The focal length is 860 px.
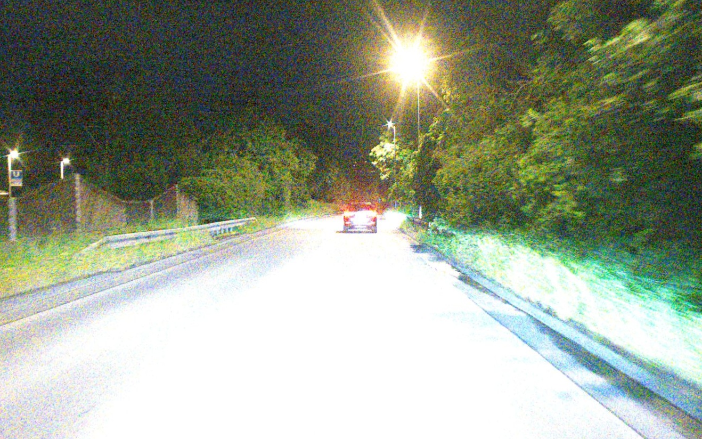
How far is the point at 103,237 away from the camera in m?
19.9

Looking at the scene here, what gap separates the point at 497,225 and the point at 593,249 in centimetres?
748

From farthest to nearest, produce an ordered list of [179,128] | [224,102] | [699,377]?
[224,102], [179,128], [699,377]

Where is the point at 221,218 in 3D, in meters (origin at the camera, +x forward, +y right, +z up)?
(38.97, -5.83, 0.05)

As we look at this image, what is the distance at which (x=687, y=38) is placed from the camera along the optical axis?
7.23 metres

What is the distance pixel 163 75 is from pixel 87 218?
29.5m

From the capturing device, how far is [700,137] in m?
7.52

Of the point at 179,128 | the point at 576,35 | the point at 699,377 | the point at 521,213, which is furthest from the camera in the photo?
the point at 179,128

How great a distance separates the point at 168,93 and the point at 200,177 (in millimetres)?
11072

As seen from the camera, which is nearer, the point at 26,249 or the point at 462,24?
the point at 26,249

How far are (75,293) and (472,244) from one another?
8929mm

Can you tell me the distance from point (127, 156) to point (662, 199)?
40272 millimetres

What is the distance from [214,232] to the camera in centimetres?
3344

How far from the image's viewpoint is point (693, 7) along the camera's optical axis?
7316mm

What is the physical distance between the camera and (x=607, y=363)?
27.7 feet

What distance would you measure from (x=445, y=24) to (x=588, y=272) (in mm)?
27886

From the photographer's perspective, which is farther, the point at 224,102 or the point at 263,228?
the point at 224,102

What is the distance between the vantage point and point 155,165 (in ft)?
141

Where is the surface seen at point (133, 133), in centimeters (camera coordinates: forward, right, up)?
(4580, -1149, 436)

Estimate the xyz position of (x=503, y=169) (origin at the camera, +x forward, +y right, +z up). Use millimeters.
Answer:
(16433, 2928, 920)

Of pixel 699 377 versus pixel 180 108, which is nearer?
pixel 699 377

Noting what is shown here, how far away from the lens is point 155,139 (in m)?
46.4

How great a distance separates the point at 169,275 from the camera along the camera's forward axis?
1896cm
